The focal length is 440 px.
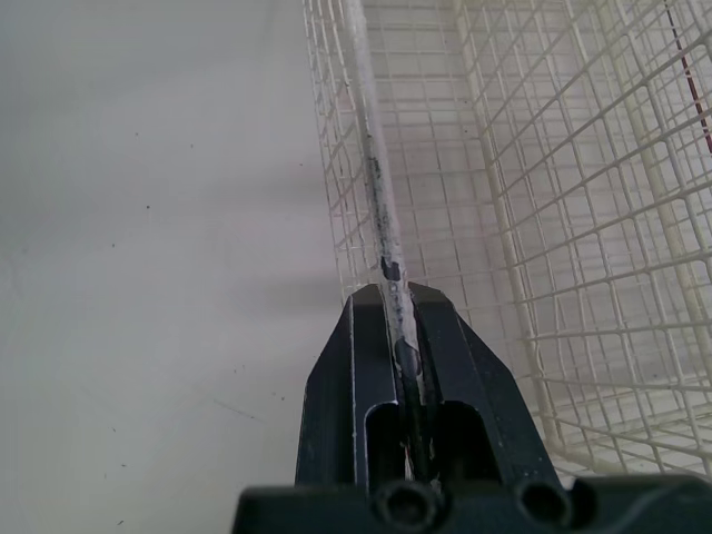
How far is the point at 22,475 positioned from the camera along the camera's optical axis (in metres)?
0.143

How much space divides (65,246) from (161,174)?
4.4 cm

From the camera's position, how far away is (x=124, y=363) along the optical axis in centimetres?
15.5

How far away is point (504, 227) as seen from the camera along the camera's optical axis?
19.0cm

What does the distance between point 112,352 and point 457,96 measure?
0.179 metres

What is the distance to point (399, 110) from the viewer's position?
0.631ft

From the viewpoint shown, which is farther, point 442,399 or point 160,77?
point 160,77

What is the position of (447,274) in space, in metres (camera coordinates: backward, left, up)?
(-0.182, -0.038, -0.003)

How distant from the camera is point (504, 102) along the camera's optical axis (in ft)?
0.660

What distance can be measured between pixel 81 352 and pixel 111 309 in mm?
18

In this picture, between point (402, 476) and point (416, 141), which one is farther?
point (416, 141)

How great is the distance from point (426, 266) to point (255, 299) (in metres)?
0.071

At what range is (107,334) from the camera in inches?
6.12

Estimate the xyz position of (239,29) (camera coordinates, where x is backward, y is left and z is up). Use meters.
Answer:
(-0.184, 0.050, 0.102)

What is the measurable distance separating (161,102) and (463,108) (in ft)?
0.426

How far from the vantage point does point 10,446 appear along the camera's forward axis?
5.67 inches

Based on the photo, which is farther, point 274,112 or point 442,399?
point 274,112

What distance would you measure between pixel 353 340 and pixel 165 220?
12.2 cm

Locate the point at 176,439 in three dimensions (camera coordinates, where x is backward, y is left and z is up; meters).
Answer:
(-0.153, 0.064, -0.061)

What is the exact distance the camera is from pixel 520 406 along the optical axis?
0.064m

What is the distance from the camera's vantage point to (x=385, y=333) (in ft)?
0.244
